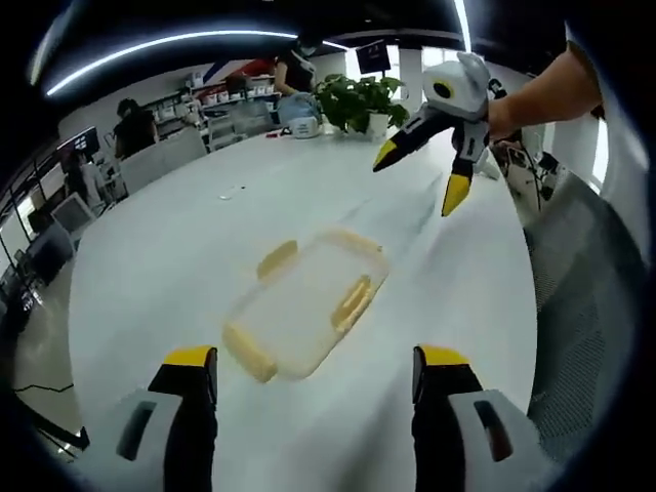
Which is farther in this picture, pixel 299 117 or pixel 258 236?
pixel 299 117

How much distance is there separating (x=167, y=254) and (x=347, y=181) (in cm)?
37.7

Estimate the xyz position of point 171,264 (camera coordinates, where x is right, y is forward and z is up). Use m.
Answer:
(-0.233, 0.273, -0.026)

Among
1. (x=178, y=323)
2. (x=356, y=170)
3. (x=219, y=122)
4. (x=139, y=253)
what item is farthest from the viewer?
(x=219, y=122)

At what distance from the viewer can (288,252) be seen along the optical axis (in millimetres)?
243

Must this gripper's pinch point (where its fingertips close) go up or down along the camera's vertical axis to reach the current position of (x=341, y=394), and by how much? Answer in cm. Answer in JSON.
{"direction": "down", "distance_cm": 6.6}

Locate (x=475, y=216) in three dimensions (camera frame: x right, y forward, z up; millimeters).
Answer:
(280, 327, 58)

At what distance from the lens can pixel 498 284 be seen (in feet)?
0.686

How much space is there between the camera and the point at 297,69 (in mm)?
1161

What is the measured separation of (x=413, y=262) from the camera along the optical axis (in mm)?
252

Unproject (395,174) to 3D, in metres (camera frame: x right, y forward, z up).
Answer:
(0.167, 0.470, 0.172)

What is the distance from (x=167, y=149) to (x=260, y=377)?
1.034 m

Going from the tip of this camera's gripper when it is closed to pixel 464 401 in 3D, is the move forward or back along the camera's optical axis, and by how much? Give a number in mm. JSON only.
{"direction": "back", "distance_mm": 72}

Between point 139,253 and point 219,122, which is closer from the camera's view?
point 139,253

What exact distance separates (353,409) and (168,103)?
5223mm

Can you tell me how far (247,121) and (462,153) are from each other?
2.906 metres

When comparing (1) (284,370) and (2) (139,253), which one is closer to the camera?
(1) (284,370)

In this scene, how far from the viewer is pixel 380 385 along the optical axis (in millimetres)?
147

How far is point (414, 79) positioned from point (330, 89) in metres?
5.029

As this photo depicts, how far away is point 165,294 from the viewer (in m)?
0.229

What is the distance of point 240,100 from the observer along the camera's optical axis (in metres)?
3.610

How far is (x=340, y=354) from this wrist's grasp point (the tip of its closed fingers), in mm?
67

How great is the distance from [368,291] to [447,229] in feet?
0.638

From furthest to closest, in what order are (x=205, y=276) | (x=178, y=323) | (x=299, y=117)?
(x=299, y=117)
(x=205, y=276)
(x=178, y=323)

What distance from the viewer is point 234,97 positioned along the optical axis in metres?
3.681

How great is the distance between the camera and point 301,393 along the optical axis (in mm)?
147

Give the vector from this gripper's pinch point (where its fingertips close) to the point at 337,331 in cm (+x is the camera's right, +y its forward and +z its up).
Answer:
(1.6, 6.6, -2.7)
